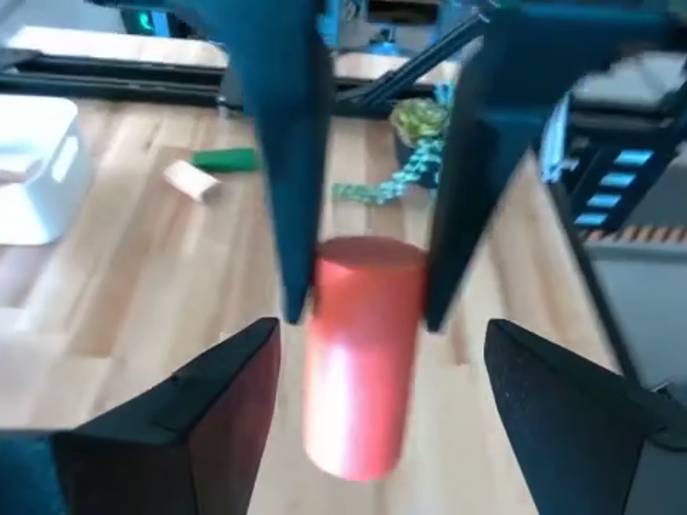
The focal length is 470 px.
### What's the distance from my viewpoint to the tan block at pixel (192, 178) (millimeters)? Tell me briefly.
The tan block at pixel (192, 178) has a depth from the camera of 527 millimeters.

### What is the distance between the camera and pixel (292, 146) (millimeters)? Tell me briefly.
The depth of pixel (292, 146) is 104 millimeters.

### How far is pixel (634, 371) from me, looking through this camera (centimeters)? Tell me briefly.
Pixel (634, 371) is at a depth of 41.3 centimeters.

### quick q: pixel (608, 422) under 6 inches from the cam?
Yep.

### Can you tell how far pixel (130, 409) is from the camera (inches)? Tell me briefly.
Pixel (130, 409) sits 2.5 inches from the camera.

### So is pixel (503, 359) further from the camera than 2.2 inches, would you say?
Yep.

